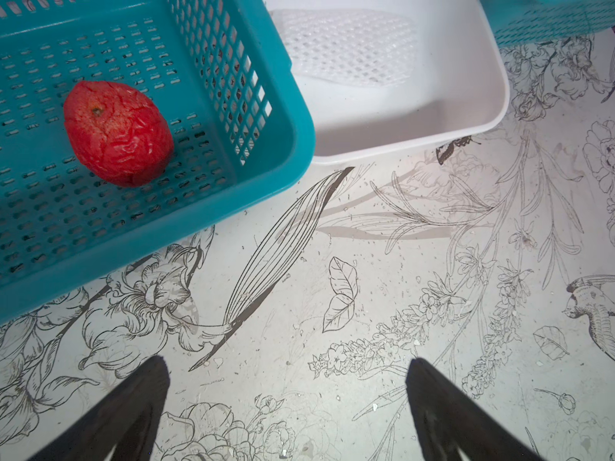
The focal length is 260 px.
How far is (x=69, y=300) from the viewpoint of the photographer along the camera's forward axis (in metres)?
0.190

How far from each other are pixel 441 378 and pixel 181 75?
28.6cm

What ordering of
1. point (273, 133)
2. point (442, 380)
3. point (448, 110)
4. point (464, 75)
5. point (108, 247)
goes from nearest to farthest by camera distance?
point (442, 380), point (108, 247), point (273, 133), point (464, 75), point (448, 110)

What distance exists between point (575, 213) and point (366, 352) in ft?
1.056

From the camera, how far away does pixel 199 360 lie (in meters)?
0.210

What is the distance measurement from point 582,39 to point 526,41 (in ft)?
0.364

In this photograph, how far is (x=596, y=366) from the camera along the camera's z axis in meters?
0.318

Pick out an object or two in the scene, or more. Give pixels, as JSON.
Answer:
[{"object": "empty net", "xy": [348, 48]}, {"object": "white tub", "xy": [411, 132]}]

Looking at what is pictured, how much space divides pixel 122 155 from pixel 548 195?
1.490 ft

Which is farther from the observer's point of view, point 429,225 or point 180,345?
point 429,225

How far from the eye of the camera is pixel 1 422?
0.170m

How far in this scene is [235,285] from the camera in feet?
0.741

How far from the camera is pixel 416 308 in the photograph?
27.0cm

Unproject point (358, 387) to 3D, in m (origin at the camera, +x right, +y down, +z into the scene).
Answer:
(0.045, 0.135, 0.242)

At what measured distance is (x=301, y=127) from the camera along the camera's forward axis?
0.148m

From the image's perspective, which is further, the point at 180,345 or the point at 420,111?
the point at 420,111

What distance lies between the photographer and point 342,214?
26.3cm

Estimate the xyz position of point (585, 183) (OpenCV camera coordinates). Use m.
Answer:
(0.357, -0.057, 0.359)
